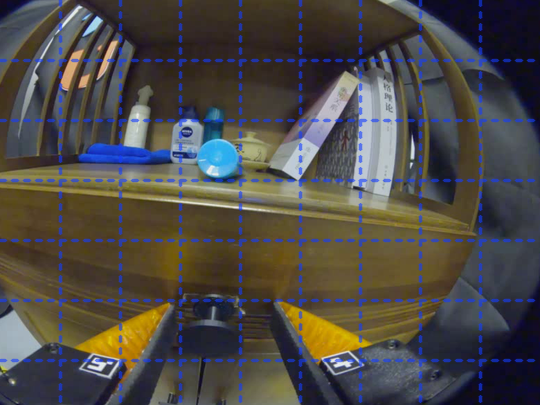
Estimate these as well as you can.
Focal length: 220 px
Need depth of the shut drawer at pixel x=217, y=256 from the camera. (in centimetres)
13
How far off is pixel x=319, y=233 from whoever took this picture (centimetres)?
13
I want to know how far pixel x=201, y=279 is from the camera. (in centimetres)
13
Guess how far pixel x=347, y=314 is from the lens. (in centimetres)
16
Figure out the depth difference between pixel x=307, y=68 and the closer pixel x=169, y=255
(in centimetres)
43
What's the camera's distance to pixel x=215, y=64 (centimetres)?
56
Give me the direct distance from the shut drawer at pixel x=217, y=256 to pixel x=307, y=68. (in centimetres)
68
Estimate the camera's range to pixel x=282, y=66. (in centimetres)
56
